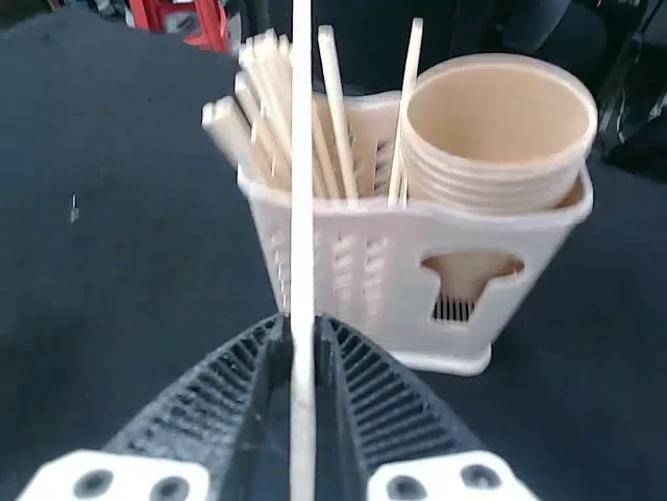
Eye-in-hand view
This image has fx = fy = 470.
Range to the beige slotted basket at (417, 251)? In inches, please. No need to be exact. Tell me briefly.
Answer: Around 9 inches.
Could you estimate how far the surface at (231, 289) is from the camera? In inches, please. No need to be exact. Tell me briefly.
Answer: About 13 inches from the camera.
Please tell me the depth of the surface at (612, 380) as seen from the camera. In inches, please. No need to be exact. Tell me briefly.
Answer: Estimated at 12 inches.
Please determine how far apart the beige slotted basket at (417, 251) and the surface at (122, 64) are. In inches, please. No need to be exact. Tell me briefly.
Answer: About 17 inches, straight-line.
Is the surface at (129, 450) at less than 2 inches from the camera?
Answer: No.
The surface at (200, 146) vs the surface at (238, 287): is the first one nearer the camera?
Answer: No.
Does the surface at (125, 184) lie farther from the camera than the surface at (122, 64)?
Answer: No.
